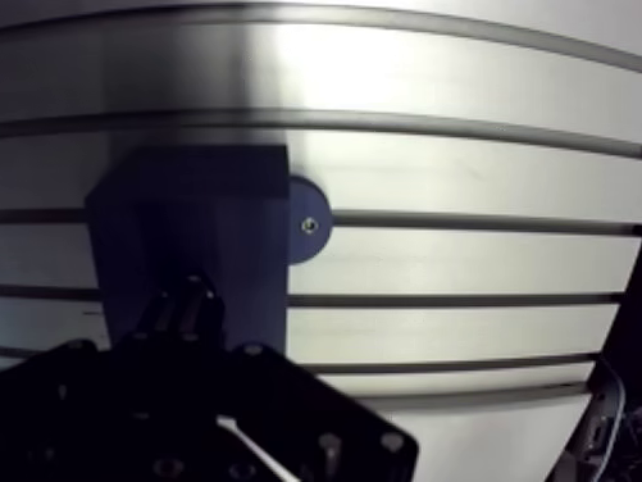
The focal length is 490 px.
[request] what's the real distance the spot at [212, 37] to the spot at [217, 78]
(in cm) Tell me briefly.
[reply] As the crow flies, the spot at [212, 37] to the spot at [217, 78] is 1.9 cm.
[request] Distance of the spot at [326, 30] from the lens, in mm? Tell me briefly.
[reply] From the lens, the spot at [326, 30] is about 206 mm away.
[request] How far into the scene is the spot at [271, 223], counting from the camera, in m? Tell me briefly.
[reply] From the viewpoint of this photo, the spot at [271, 223] is 0.170 m away.
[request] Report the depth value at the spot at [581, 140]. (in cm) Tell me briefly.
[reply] The distance between the lens and the spot at [581, 140] is 24.4 cm.
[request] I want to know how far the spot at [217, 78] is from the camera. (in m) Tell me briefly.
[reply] In camera coordinates, the spot at [217, 78] has a depth of 0.212 m.
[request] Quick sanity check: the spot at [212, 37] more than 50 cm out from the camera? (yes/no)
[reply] No
